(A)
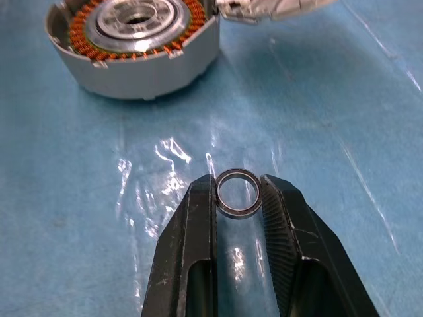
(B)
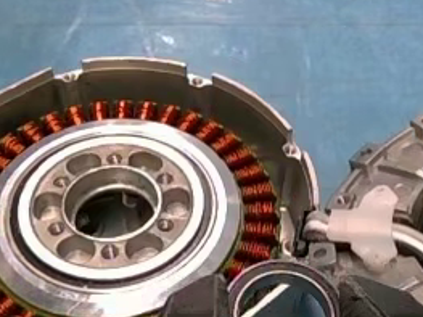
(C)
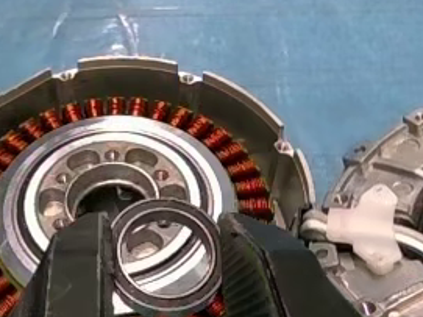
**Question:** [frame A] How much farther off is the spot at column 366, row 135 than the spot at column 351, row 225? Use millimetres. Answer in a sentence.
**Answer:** Depth-wise, the spot at column 366, row 135 exceeds the spot at column 351, row 225 by 25 mm.

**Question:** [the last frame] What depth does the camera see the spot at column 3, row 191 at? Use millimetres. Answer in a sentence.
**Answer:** The z-distance from the camera to the spot at column 3, row 191 is 148 mm.

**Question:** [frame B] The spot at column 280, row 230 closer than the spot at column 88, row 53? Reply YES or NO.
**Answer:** YES

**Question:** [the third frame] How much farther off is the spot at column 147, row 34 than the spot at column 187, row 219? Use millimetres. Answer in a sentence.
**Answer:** The depth of the spot at column 147, row 34 minus the depth of the spot at column 187, row 219 comes out to 118 mm.

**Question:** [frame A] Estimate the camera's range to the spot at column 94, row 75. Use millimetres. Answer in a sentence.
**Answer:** The spot at column 94, row 75 lies at roughly 129 mm from the camera.

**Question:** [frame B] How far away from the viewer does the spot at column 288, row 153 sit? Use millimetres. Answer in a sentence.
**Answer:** The distance between the camera and the spot at column 288, row 153 comes out to 158 mm.

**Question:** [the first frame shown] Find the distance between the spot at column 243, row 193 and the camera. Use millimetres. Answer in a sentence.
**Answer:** The spot at column 243, row 193 appears at a camera distance of 120 mm.

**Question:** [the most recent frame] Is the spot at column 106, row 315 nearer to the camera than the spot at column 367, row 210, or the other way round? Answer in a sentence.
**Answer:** Looking at the spot at column 367, row 210 and the spot at column 106, row 315, what sits nearer the lens is the spot at column 106, row 315.

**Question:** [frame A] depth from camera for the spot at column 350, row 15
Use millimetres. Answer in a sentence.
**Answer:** The distance from the camera to the spot at column 350, row 15 is 188 mm.

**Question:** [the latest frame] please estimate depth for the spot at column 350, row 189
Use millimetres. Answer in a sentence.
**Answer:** The camera is separated from the spot at column 350, row 189 by 149 mm.

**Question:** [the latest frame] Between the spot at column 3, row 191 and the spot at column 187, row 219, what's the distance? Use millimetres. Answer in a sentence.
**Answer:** A straight line from the spot at column 3, row 191 to the spot at column 187, row 219 would be 54 mm long.

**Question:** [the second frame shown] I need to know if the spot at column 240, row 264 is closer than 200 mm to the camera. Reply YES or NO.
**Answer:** YES

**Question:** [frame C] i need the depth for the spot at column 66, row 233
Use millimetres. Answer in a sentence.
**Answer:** The photo places the spot at column 66, row 233 at a depth of 87 mm.

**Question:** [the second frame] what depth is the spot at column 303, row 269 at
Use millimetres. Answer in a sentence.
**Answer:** Looking through the camera, the spot at column 303, row 269 is about 112 mm away.

